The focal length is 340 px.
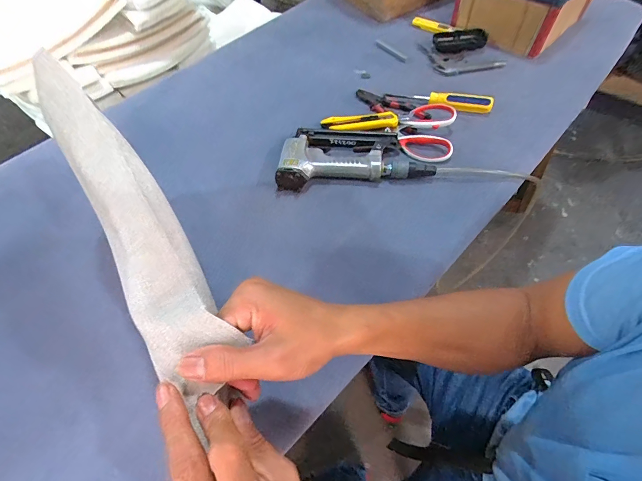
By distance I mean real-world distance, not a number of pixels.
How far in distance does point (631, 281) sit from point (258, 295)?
10.71 inches

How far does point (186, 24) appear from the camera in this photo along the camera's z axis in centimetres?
114.5

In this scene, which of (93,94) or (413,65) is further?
(93,94)

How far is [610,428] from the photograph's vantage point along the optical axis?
0.231m

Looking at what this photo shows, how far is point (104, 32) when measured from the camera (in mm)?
1059

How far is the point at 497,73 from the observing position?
0.654m

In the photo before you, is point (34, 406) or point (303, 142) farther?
point (303, 142)

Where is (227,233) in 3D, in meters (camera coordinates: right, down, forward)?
(-0.148, -0.012, 0.530)

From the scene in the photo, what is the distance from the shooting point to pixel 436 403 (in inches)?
23.09

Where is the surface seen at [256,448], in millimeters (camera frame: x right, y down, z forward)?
(-43, 140, 226)

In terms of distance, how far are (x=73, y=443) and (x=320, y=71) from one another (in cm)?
77.2

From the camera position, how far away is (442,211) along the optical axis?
524mm

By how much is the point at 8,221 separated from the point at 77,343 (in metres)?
0.313

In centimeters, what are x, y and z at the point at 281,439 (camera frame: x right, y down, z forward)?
(-4.6, 23.0, 38.8)

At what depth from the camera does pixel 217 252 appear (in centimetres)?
51.1

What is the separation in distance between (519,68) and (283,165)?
511 mm

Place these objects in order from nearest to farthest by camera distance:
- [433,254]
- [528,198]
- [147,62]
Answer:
[433,254], [147,62], [528,198]

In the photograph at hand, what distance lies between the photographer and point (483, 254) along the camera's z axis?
1.325 m

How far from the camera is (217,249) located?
51.4 centimetres

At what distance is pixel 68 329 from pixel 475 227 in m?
0.604

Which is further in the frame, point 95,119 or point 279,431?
point 279,431

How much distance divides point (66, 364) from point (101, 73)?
3.530 feet

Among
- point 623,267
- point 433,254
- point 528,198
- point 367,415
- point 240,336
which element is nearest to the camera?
point 240,336
